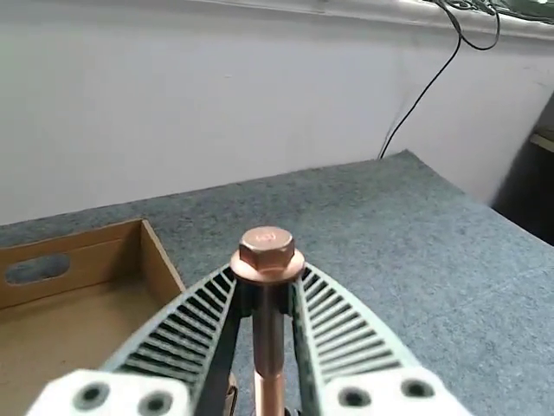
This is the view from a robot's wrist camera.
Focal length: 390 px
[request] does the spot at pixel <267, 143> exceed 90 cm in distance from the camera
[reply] no
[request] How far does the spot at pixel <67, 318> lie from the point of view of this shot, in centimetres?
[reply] 38.3 cm or so.
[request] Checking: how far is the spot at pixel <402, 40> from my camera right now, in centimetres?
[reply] The camera is 69.6 cm from the spot at pixel <402, 40>.
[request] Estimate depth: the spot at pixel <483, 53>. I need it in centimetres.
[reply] About 82.3 cm.
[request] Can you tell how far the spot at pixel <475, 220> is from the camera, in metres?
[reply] Around 0.661 m.
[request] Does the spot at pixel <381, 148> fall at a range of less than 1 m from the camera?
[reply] yes
